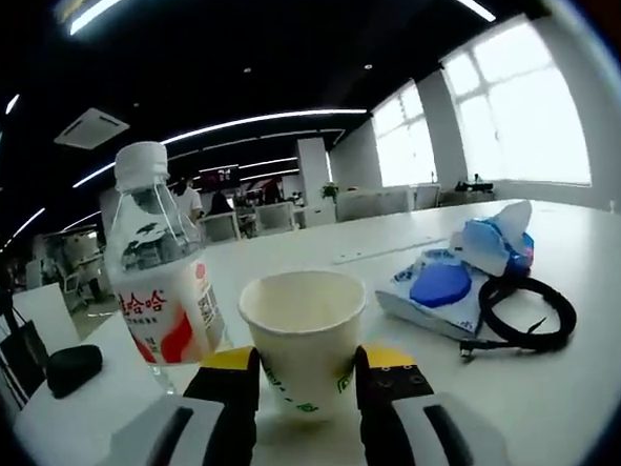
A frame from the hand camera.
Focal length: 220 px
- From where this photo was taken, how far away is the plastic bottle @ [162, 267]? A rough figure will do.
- approx. 3 inches
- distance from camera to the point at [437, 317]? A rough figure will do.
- approx. 7 inches
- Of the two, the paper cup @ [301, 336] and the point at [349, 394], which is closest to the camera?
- the paper cup @ [301, 336]
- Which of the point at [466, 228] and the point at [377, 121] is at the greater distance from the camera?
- the point at [377, 121]
